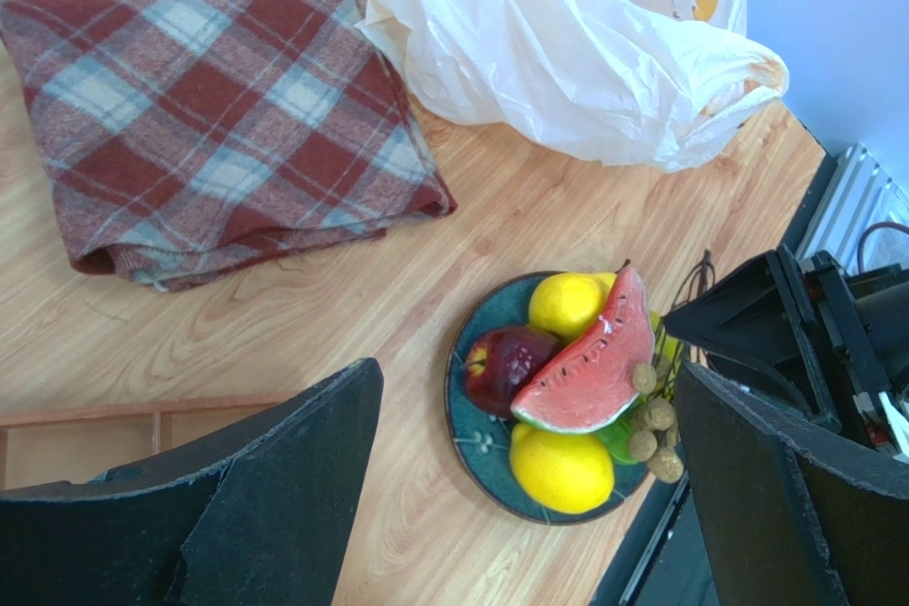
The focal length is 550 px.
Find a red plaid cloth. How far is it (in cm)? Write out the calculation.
Position in the image: (232, 144)
Edge pixels: (42, 157), (388, 64)
Size in the image = √((388 − 42)² + (157 − 64)²) = 358 px
True size ≈ 24.3 cm
Distance = focal length × true size / size in the image = 550 × 24.3 / 358 = 37.3 cm
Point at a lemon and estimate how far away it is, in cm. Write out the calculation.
Position in the image: (561, 464)
Edge pixels: (510, 462), (614, 480)
Size in the image = √((614 − 510)² + (480 − 462)²) = 106 px
True size ≈ 8.2 cm
Distance = focal length × true size / size in the image = 550 × 8.2 / 106 = 42.5 cm
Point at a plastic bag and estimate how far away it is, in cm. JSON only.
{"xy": [625, 85], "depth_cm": 32.7}
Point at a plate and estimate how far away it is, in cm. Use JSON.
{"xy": [479, 432], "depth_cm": 43.3}
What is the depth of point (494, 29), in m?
0.377
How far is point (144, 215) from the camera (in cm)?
33.6
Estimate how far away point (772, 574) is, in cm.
9.1
